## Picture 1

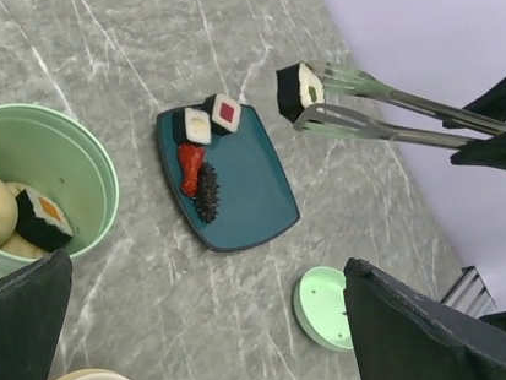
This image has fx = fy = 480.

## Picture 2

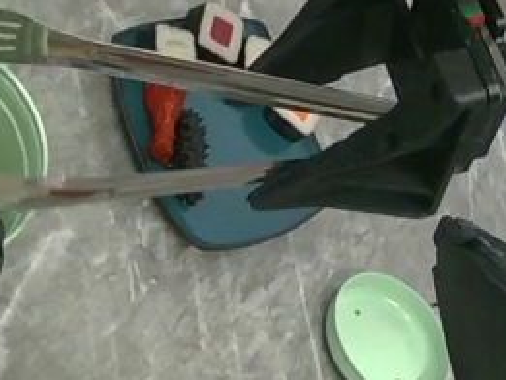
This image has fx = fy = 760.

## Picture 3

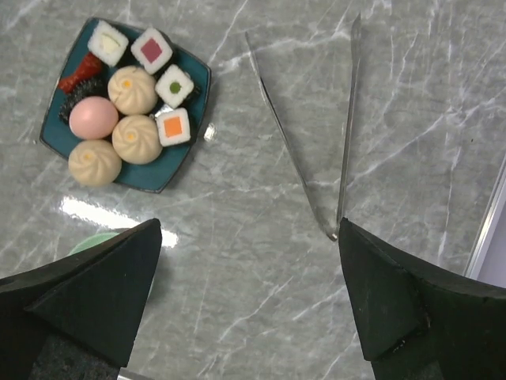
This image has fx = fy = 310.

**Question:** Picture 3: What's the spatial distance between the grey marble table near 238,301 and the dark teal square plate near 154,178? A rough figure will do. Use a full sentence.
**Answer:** From the grey marble table near 238,301 to the dark teal square plate near 154,178 it is 19cm.

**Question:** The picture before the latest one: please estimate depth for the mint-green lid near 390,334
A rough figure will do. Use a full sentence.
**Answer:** The mint-green lid near 390,334 appears at a camera distance of 65cm.

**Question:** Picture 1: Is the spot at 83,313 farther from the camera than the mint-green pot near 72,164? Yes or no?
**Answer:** Yes

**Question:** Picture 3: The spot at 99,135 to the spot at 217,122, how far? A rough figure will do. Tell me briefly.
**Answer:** Straight-line distance, the spot at 99,135 to the spot at 217,122: 14cm.

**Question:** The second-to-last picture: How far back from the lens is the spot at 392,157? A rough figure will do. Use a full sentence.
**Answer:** The distance from the camera to the spot at 392,157 is 30cm.

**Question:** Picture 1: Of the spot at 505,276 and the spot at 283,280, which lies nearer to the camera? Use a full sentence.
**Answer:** Between the spot at 505,276 and the spot at 283,280, the one more in the foreground is the spot at 283,280.

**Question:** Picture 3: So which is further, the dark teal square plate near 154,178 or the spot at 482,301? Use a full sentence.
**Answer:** Comparing how far the dark teal square plate near 154,178 and the spot at 482,301 are from the camera, the farther is the dark teal square plate near 154,178.

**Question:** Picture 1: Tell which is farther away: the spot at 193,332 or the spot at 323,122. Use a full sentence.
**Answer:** Seen from the camera, of the spot at 193,332 and the spot at 323,122 the further one is the spot at 193,332.

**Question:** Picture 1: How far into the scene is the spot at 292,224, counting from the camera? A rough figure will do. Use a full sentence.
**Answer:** From the lens, the spot at 292,224 is about 63cm away.

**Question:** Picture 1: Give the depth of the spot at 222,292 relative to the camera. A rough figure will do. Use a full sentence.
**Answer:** Looking through the camera, the spot at 222,292 is about 54cm away.

